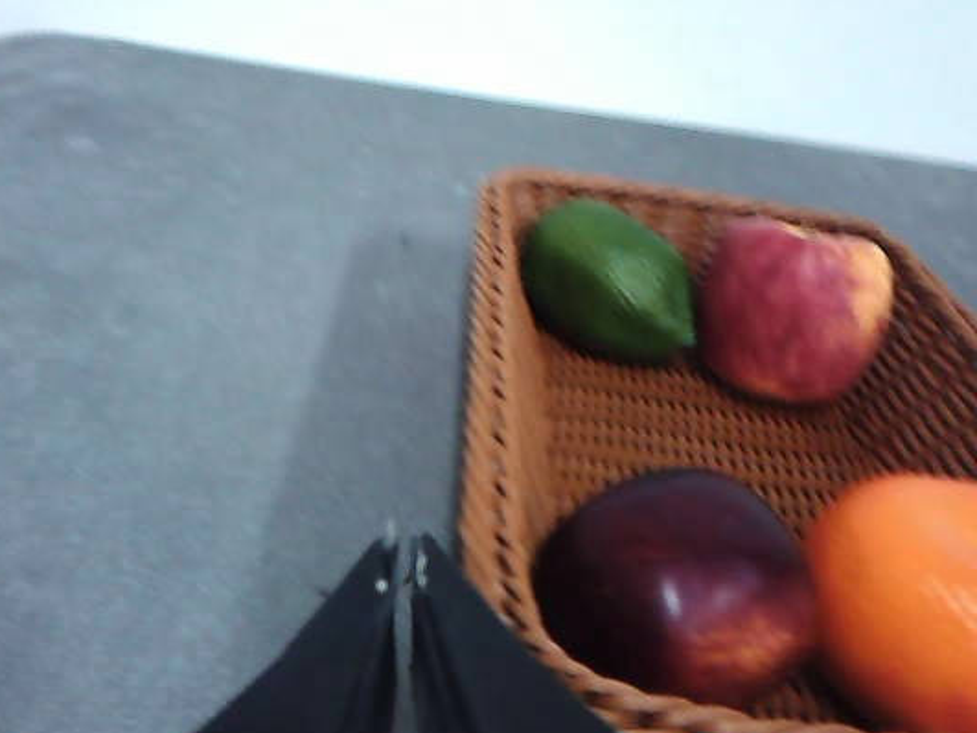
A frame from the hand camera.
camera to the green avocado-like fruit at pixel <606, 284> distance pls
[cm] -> approx. 34.3 cm
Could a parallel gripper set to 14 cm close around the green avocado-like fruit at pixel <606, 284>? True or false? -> true
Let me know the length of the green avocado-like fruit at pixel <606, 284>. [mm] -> approx. 84 mm
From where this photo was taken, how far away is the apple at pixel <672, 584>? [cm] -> approx. 19.4 cm
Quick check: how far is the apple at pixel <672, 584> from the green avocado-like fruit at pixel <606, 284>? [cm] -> approx. 17.1 cm
